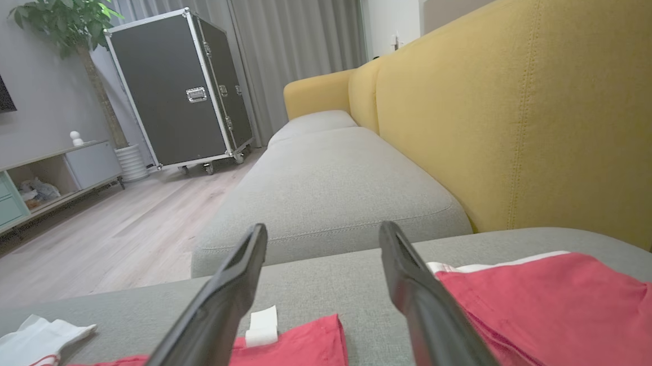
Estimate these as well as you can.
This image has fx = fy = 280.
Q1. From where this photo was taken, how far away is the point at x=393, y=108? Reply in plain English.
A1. 1.13 meters, roughly.

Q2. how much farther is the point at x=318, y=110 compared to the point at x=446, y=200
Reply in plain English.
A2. Around 2.15 meters deeper.

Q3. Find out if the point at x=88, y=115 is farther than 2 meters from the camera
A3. Yes.

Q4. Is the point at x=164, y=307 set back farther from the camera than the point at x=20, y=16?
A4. No.

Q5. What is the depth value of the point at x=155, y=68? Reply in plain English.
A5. Its depth is about 2.29 meters.

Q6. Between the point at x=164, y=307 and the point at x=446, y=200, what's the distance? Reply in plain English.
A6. I get 0.50 meters.

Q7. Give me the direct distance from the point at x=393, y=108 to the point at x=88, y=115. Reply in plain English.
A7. It comes to 3.22 meters.

